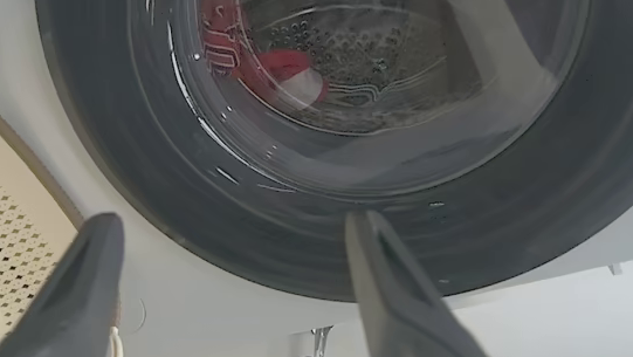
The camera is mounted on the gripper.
> Assess if the point at [171, 281] is at a larger distance from the camera than the point at [48, 125]. Write 1 for yes and 0 for no.
1
> From this vantage point, how far off is the point at [13, 152]?
approx. 43.9 cm
> What is the depth value of the point at [153, 333]?
approx. 57.8 cm
